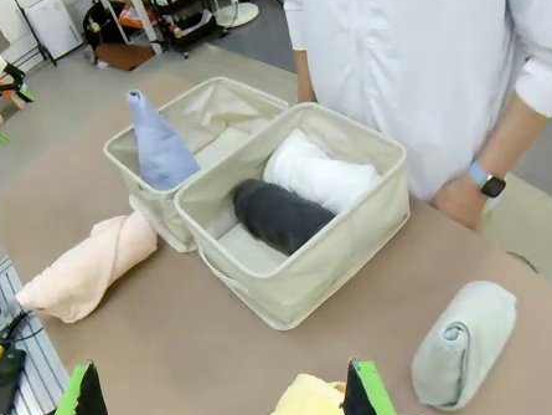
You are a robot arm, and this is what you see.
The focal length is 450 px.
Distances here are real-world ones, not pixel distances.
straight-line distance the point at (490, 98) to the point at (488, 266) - 240 mm
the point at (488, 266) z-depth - 608 mm
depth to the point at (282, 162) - 717 mm
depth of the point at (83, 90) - 3198 mm
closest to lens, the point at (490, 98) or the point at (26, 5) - The point at (490, 98)
